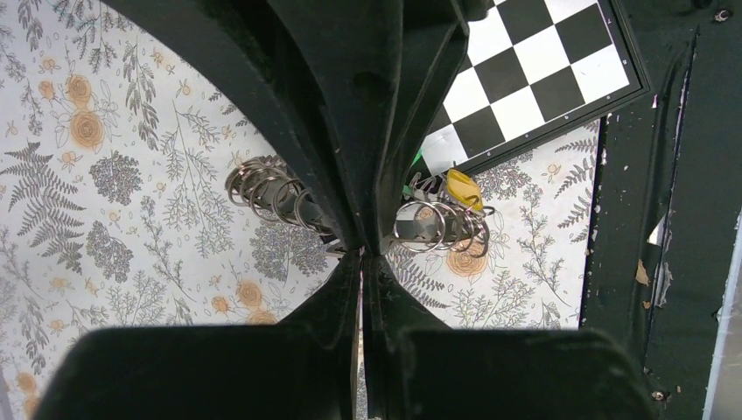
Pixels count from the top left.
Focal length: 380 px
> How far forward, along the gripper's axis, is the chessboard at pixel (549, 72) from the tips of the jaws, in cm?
21.2 cm along the approach axis.
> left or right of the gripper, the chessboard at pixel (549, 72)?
Pretty sure it's right.
